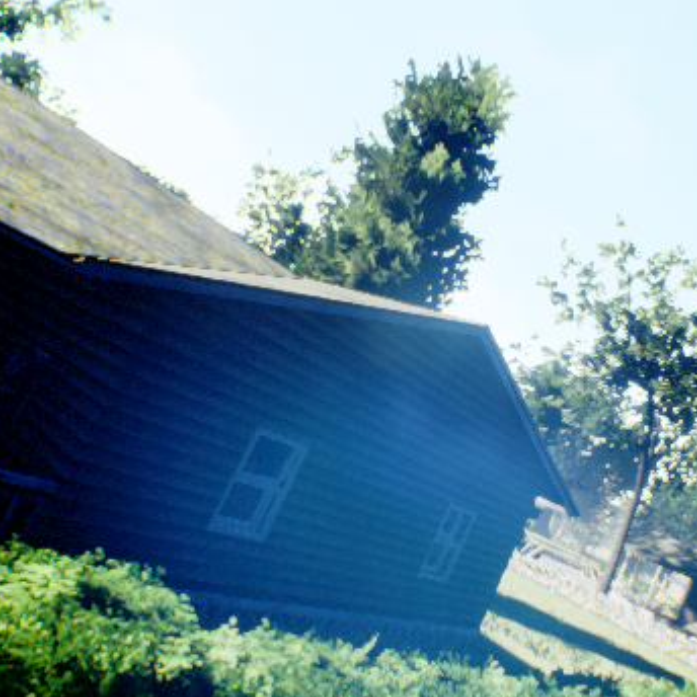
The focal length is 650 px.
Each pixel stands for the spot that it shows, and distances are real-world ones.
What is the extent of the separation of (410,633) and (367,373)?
238 inches

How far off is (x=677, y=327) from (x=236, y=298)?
105ft

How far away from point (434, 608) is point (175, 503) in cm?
674

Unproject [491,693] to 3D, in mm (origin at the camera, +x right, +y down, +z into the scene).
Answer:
(1919, 4671, 8307)

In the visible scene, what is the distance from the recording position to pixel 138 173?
12837 millimetres

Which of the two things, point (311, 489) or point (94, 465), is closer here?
point (94, 465)

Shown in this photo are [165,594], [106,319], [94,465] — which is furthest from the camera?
[106,319]

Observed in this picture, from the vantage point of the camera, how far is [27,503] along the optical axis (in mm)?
8528

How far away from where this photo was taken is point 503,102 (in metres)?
26.4

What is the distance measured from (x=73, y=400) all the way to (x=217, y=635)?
12.5ft

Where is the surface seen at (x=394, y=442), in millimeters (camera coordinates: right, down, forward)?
(840, 1675, 11437)

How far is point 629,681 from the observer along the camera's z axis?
11.9 metres

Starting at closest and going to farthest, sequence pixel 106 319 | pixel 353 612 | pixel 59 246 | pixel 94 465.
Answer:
1. pixel 59 246
2. pixel 94 465
3. pixel 106 319
4. pixel 353 612

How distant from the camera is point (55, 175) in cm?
914

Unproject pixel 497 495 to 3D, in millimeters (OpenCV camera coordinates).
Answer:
(3295, 3247, 13822)

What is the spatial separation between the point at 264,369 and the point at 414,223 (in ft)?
56.2

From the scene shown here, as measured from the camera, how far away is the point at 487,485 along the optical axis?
13.5 meters

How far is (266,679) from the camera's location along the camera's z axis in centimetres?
601

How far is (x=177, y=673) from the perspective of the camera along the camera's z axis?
239 inches

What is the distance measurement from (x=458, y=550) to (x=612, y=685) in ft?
13.1

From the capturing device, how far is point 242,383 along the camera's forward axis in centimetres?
934

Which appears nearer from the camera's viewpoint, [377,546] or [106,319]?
[106,319]

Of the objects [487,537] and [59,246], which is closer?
[59,246]
